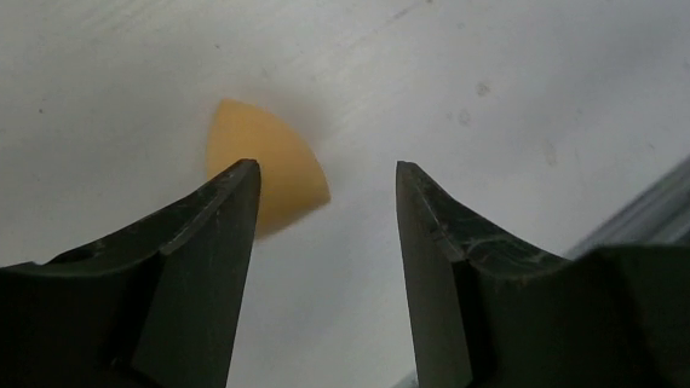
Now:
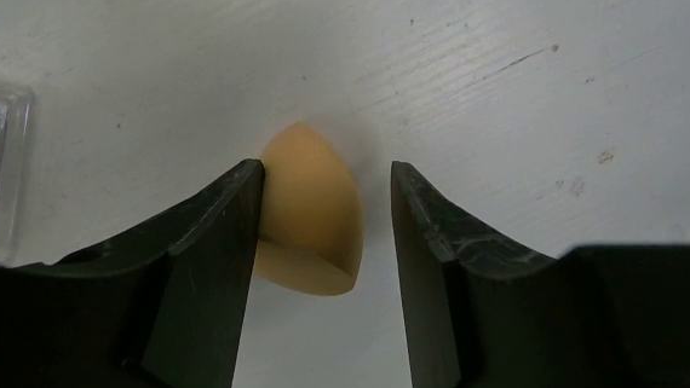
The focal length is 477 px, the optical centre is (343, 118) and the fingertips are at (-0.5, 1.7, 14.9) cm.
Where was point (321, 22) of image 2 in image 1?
out of view
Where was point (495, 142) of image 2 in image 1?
[392, 86]
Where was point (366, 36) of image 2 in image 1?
[268, 4]
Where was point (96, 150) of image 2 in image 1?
[20, 137]
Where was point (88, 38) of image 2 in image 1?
[0, 27]
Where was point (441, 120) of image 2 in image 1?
[344, 72]
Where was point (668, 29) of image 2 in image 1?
out of view
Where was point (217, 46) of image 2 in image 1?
[132, 24]
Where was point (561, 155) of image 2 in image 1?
[447, 91]
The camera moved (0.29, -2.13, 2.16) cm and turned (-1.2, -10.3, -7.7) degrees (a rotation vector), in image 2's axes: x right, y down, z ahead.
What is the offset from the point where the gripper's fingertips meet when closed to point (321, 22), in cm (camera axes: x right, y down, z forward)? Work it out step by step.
Match in image 1: out of view, so can't triangulate
Depth ≈ 16.0 cm
Right of the camera = (x - centre x) * depth / focal length = (321 - 343) * 16.0 / 477 = -0.7 cm
Down from the camera = (y - centre y) * depth / focal length = (22 - 118) * 16.0 / 477 = -3.2 cm
From the fingertips = (right, down, depth) - fingertips = (-0.7, -3.2, 16.0) - (-0.5, 1.7, 14.9) = (-0.2, -4.9, 1.1) cm
Is that point where the fingertips would close? no
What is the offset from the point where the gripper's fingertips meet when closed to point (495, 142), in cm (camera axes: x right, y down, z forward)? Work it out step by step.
Match in image 1: (392, 86)
Lens distortion: small
Corrected for the turn = (392, 86) rotated by (1.2, 10.3, 7.7) degrees = (486, 88)
Shift in y = 88 - 142 = -54 px
Pixels from centre = 88 - 118 = -30 px
Depth = (focal length * move down - pixels from centre * move ahead) / shift = (477 * (-2.13) - (-30) * 2.16) / (-54) = (-1016.01 - (-64.8)) / (-54) = -951.21 / (-54) = 17.6 cm
Right of the camera = (x - centre x) * depth / focal length = (495 - 343) * 17.6 / 477 = 5.6 cm
Down from the camera = (y - centre y) * depth / focal length = (142 - 118) * 17.6 / 477 = 0.9 cm
From the fingertips = (right, down, depth) - fingertips = (5.6, 0.9, 17.6) - (-0.5, 1.7, 14.9) = (6.1, -0.8, 2.7) cm
Is that point where the fingertips would close? no
